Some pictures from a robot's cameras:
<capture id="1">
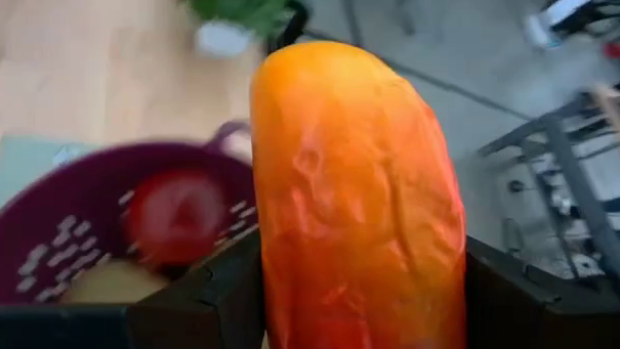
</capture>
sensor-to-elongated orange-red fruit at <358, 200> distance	7.5 centimetres
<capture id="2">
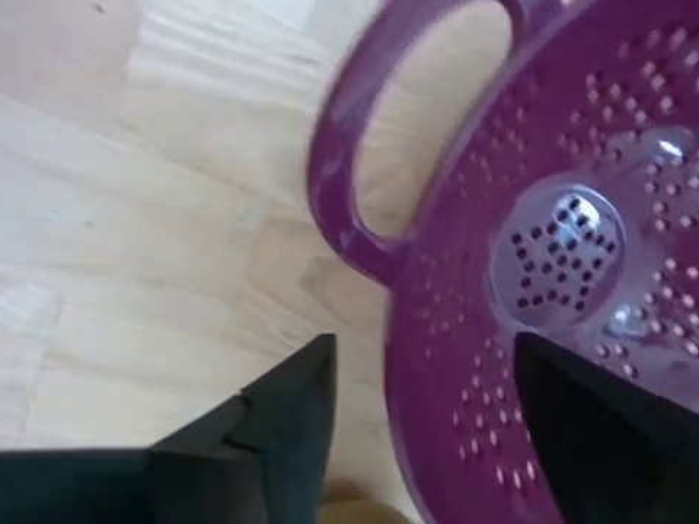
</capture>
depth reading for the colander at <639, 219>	14.0 centimetres
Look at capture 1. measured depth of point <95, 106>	37.3 centimetres
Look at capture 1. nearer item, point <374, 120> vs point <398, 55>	Point <374, 120>
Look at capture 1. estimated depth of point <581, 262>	189.6 centimetres
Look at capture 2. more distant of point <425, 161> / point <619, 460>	Point <425, 161>
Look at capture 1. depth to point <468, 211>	208.8 centimetres
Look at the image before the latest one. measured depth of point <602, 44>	440.3 centimetres
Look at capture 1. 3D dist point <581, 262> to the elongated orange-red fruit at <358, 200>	248.0 centimetres
